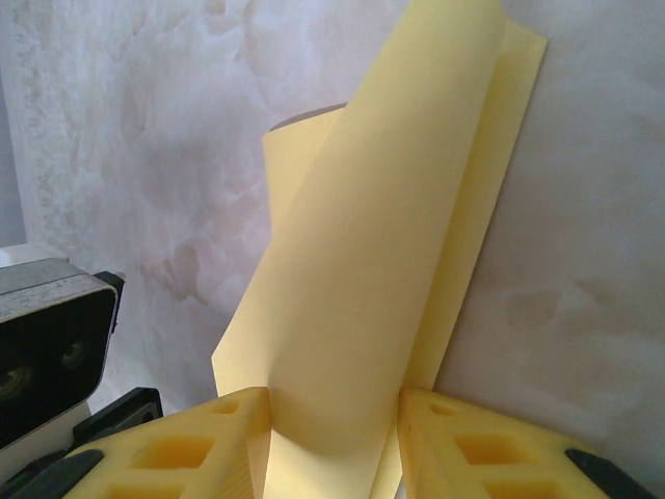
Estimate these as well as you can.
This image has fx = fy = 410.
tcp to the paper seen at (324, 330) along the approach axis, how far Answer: 9 millimetres
